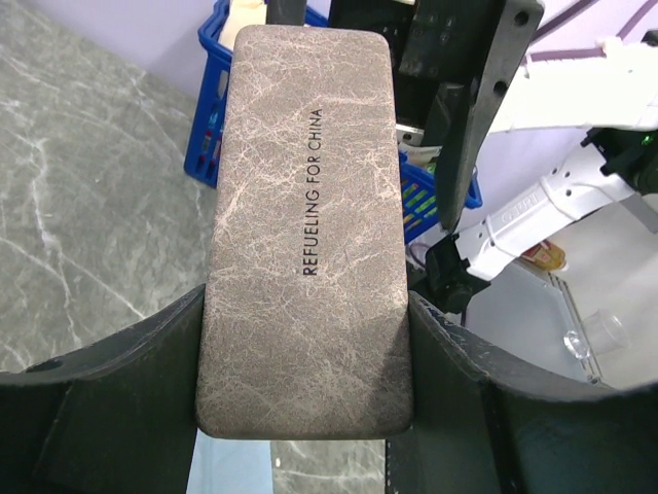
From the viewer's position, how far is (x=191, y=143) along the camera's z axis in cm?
52.6

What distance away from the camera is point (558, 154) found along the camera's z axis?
2.489 ft

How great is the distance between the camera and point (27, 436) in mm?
55

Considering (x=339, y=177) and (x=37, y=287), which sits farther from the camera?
(x=37, y=287)

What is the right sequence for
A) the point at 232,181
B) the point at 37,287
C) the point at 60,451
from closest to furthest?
the point at 60,451, the point at 232,181, the point at 37,287

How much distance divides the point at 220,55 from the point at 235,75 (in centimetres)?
29.6

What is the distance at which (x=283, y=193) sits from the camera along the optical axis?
0.140 meters

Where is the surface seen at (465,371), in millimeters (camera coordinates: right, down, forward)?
(27, 24, 78)

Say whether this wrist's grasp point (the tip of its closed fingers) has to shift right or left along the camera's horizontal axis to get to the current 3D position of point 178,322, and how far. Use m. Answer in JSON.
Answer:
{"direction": "left", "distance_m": 0.033}

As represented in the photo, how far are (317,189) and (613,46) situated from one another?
0.367 meters

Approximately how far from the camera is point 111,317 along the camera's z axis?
40.4cm

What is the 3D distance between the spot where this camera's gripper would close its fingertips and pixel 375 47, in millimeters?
108

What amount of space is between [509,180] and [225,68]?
23.99 inches

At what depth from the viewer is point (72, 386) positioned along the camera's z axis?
0.199 ft

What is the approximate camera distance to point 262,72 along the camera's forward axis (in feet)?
0.527

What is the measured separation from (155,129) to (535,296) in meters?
0.839

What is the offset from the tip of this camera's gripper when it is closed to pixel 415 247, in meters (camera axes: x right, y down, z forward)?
(0.171, -0.022, 0.606)

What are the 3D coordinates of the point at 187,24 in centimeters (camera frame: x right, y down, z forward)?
(-22.1, -35.6, 62.9)

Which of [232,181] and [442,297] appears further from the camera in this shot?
[442,297]

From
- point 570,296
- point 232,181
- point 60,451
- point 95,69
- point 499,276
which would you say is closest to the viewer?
point 60,451

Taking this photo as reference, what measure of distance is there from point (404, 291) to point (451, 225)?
0.088 meters

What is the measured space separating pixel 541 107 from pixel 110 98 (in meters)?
0.561

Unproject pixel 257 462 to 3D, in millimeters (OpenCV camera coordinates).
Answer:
(-69, 210, 395)

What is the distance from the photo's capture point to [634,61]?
1.089 feet

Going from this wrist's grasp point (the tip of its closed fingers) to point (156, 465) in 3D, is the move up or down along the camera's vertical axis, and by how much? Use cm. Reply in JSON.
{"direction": "down", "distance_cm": 3.2}

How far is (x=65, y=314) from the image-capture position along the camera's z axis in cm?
38.3

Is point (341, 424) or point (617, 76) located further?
point (617, 76)
